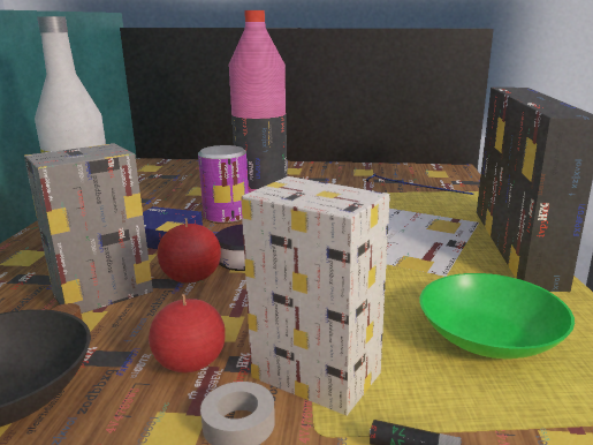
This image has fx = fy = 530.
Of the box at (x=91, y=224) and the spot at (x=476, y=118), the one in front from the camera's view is the box at (x=91, y=224).
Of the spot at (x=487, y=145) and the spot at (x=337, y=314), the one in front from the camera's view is the spot at (x=337, y=314).
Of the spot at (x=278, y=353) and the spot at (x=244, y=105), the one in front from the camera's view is the spot at (x=278, y=353).
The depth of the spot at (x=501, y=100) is 72.7 cm.
